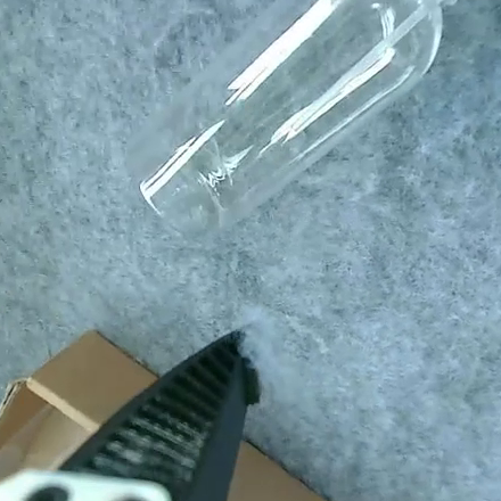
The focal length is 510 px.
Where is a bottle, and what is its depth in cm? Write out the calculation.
Location: (293, 93)
Edge pixels: (254, 22), (344, 137)
Apparent size = √((344 − 254)² + (137 − 22)²) = 146 px
Actual size ≈ 4.7 cm
Distance from the camera = focal length × actual size / apparent size = 510 × 4.7 / 146 = 16.4 cm
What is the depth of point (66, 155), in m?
0.199
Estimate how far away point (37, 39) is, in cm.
18.5
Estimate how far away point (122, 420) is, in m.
0.097
